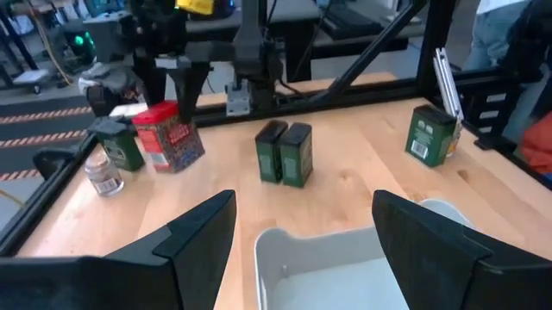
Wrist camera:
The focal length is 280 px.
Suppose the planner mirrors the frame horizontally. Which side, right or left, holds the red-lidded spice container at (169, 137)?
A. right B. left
A. right
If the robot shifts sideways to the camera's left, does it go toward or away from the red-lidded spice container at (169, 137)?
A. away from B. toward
B. toward
